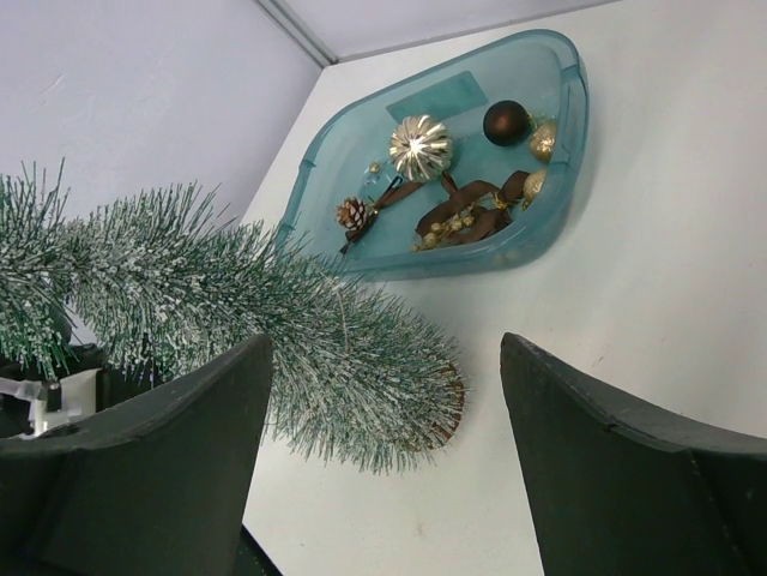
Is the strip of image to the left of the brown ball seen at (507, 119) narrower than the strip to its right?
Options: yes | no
no
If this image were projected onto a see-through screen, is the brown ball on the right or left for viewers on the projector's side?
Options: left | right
right
